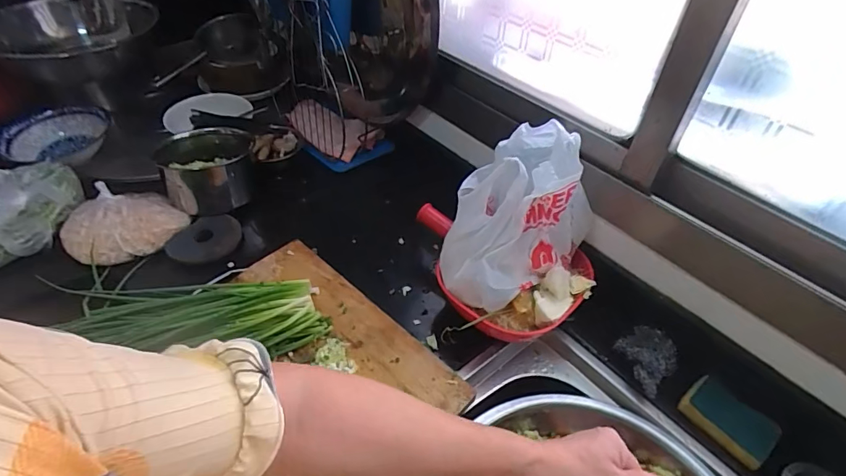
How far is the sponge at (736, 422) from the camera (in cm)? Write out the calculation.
Endpoints: (690, 388), (771, 453)
Physical size: about 13.2 cm
Apparent size = sqrt((771 - 690)^2 + (453 - 388)^2) = 104 px
Focal length: about 460 px
Depth = focal length * physical size / apparent size = 460 * 13.2 / 104 = 58.4 cm
